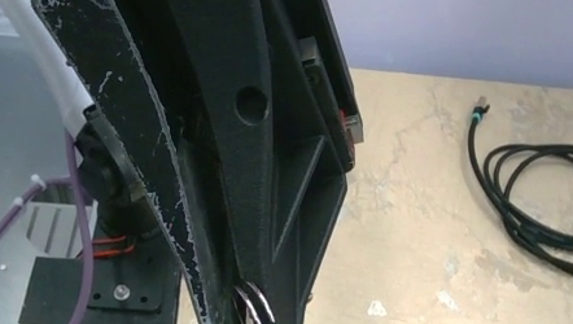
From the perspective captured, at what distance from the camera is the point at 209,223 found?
15.6 centimetres

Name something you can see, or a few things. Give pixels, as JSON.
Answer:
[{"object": "small wire ring", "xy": [254, 306]}]

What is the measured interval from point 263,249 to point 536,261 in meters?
0.499

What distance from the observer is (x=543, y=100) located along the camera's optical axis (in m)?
0.742

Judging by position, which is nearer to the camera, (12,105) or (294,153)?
(294,153)

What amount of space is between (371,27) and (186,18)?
61.9cm

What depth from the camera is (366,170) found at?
24.45 inches

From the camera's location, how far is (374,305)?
51.0 centimetres

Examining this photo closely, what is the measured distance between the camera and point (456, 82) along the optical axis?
742 mm

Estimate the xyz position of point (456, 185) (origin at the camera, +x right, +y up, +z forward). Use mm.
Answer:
(185, -27, 622)

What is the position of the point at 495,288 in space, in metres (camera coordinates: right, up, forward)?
(0.201, -0.122, 0.540)

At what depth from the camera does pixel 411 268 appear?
0.542 m

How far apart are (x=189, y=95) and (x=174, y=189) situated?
0.028 metres

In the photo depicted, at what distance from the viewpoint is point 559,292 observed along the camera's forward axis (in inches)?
21.52

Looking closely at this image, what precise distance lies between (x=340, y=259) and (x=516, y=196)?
224 mm

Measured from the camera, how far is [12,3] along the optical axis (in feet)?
1.354

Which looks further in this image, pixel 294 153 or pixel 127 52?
pixel 294 153

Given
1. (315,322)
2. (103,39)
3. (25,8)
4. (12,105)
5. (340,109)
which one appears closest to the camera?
(103,39)
